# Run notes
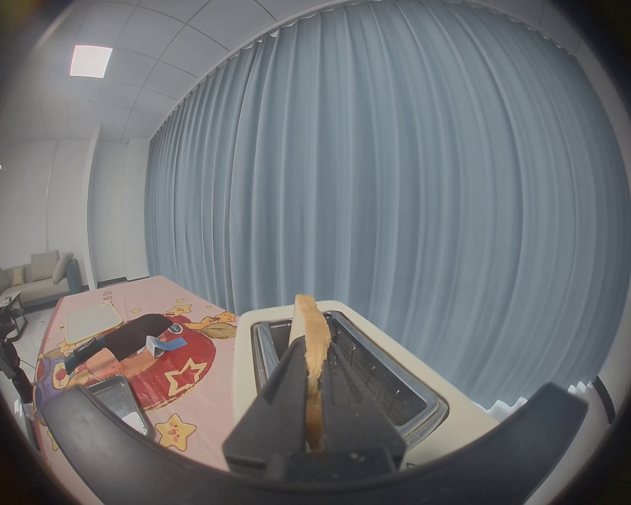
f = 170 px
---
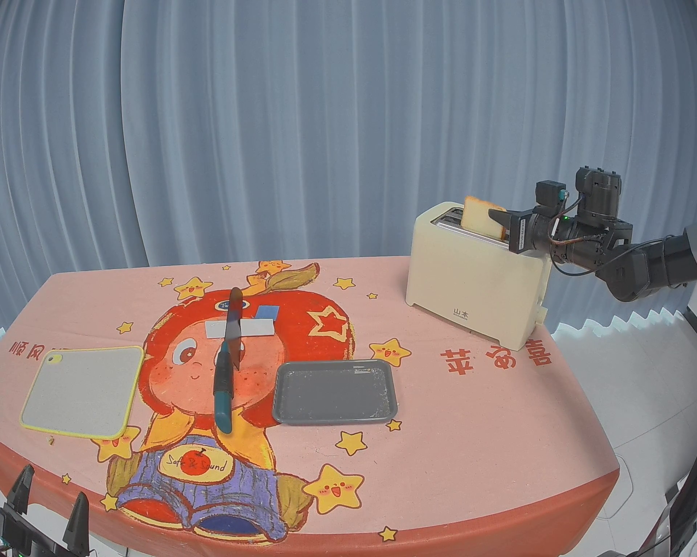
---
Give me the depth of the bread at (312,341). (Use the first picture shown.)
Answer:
That's 8.0 cm.
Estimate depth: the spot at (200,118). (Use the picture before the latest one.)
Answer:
I'd say 124.1 cm.
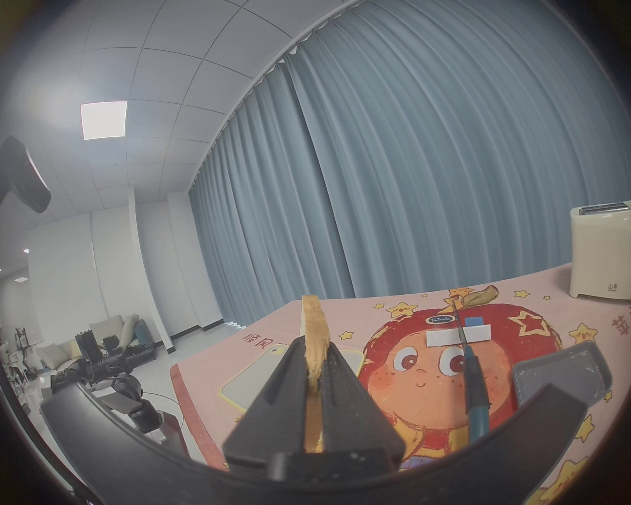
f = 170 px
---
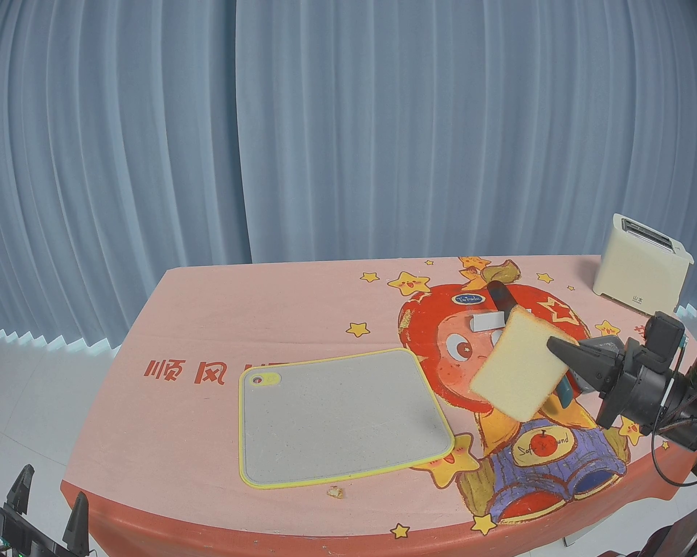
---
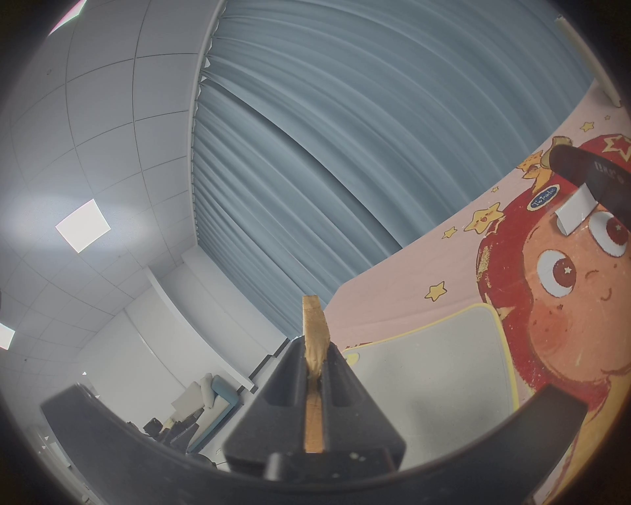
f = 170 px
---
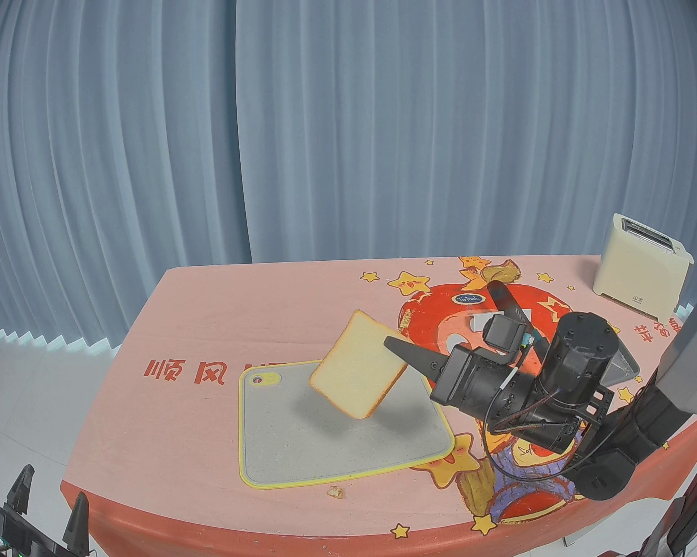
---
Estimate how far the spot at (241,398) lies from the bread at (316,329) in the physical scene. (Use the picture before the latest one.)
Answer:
My estimate is 363.3 cm.
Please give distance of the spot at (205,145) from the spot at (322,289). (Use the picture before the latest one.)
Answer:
Roughly 195.4 cm in a straight line.
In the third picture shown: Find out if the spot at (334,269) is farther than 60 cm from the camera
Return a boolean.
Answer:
true
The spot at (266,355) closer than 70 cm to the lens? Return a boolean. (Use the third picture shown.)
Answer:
true
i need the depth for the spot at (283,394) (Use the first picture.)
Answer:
About 5.1 cm.
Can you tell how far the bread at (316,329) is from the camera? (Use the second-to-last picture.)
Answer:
I'd say 8.6 cm.
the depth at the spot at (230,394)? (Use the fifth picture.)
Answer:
About 216.1 cm.
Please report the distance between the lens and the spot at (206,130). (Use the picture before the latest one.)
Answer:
I'd estimate 130.6 cm.
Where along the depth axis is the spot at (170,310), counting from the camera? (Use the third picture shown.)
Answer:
Roughly 253.5 cm.
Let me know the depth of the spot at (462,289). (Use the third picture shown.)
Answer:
Maybe 37.8 cm.
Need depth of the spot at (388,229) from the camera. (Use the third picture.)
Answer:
Depth: 99.8 cm.
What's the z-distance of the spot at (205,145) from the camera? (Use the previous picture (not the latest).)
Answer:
That's 144.2 cm.
